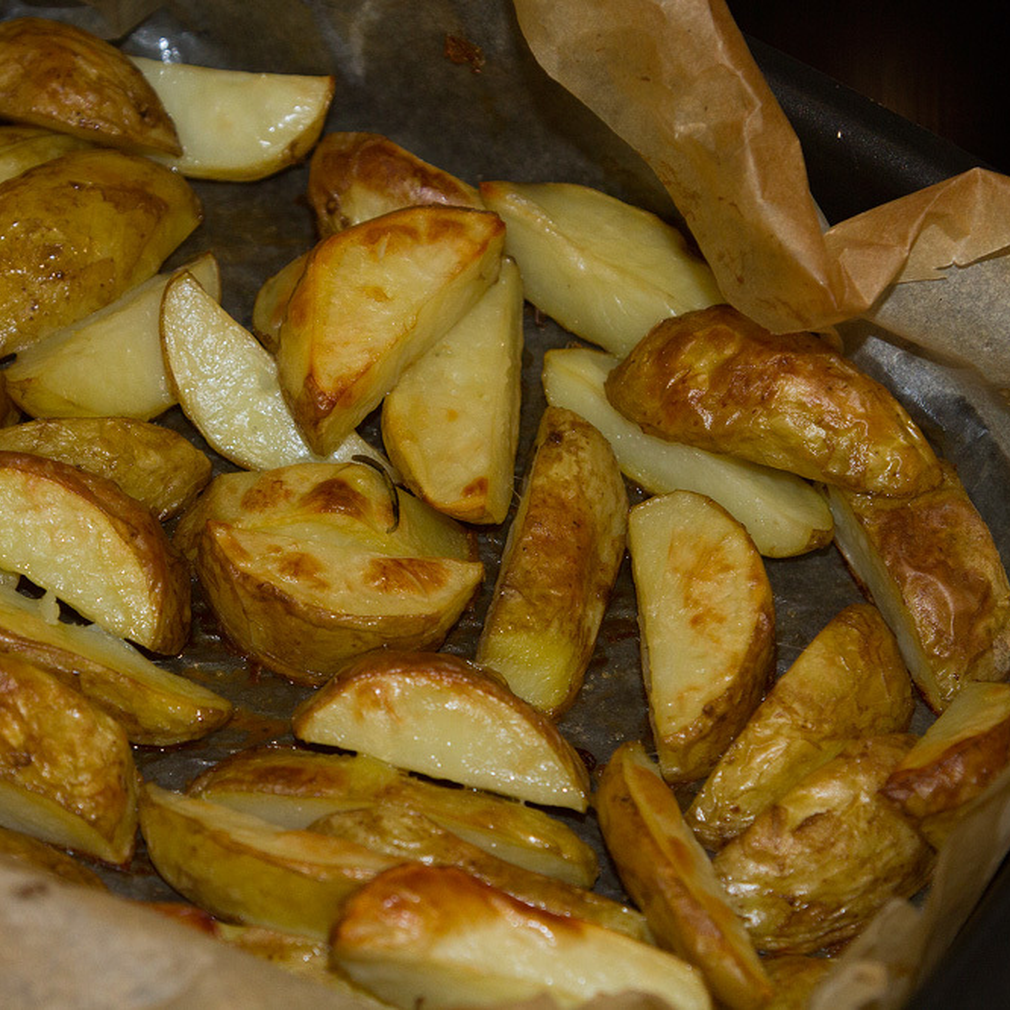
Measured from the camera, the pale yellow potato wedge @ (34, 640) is 0.434 m away.
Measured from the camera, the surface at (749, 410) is 0.458 m away.
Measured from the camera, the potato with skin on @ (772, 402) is 0.456 m away.
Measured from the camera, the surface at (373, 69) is 0.551 m away.
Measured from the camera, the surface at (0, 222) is 0.496 m away.
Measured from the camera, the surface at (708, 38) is 0.458 m away.
